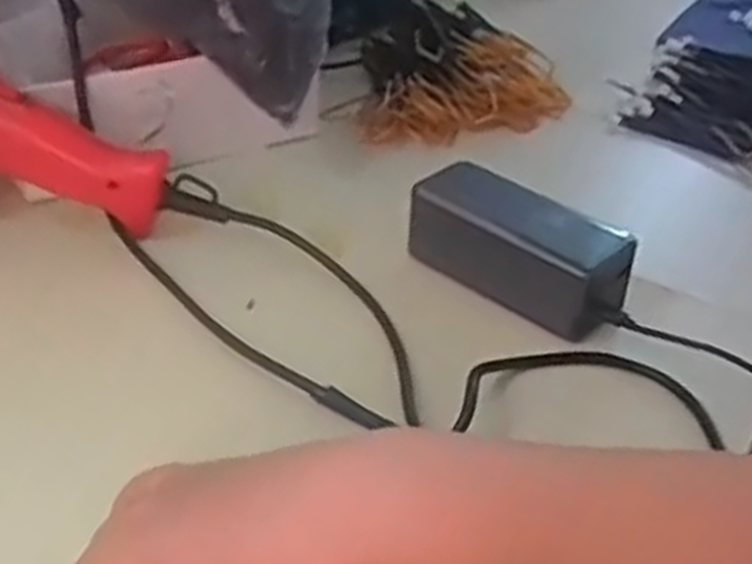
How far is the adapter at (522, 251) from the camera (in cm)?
59.7
